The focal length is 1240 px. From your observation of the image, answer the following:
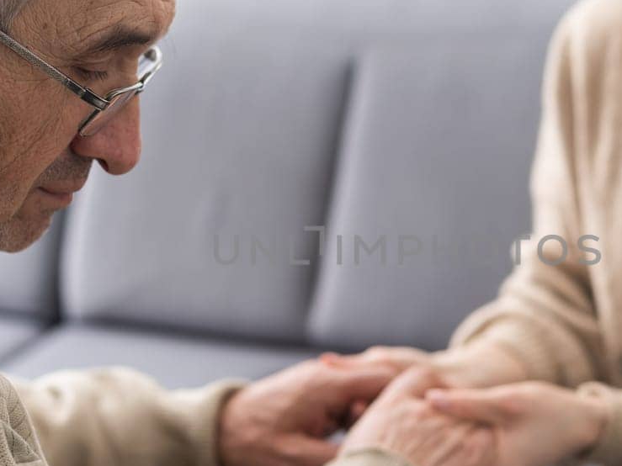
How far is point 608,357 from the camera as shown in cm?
150

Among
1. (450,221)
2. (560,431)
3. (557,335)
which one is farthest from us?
(450,221)

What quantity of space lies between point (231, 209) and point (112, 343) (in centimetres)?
33

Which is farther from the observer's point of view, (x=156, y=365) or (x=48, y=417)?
(x=156, y=365)

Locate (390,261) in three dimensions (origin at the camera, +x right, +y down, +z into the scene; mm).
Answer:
(132, 47, 2068)

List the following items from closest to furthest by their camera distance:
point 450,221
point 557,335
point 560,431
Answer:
1. point 560,431
2. point 557,335
3. point 450,221

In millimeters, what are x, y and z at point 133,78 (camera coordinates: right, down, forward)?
(-131, -114, 934)

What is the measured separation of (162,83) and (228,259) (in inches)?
13.4

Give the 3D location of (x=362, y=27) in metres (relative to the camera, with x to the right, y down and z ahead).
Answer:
(0.09, -0.36, 2.19)

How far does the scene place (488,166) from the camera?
2005 millimetres

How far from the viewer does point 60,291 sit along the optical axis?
7.84 feet

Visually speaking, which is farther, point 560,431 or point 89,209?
point 89,209

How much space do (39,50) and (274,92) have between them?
4.35 ft

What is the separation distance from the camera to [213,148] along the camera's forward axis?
217 cm

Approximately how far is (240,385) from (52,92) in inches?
23.7

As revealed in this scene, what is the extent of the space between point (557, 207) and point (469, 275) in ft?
1.66

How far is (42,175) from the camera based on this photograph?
0.96 meters

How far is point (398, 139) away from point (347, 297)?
280mm

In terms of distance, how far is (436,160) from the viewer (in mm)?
2038

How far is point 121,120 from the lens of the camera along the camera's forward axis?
38.2 inches

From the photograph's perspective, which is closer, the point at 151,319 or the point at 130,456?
the point at 130,456

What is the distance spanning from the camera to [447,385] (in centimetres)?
138

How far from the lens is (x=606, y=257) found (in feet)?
4.75
